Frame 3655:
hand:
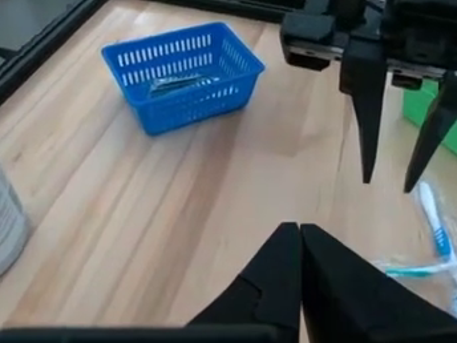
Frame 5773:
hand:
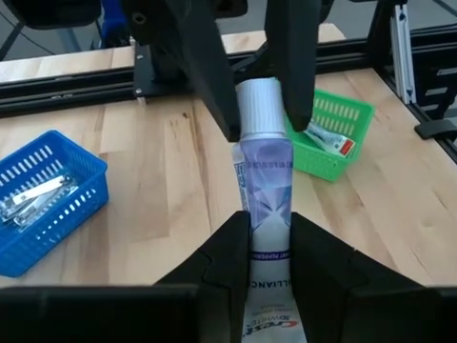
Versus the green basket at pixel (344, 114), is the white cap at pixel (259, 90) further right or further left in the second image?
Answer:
left
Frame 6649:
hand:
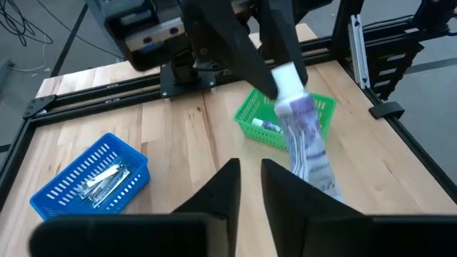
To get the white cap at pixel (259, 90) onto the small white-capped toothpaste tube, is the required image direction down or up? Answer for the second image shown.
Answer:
down
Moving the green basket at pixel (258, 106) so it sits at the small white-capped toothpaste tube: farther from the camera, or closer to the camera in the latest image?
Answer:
closer
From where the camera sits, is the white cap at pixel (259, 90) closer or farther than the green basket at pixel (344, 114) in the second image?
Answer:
closer
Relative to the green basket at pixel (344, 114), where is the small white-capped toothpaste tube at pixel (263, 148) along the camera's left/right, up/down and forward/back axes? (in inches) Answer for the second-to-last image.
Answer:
5.4 inches left / 2.9 inches down / 13.1 inches back
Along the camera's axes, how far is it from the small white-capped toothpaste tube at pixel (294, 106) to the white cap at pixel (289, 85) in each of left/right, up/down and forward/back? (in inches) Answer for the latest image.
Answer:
0.1 inches left / 0.5 inches up / 0.1 inches forward
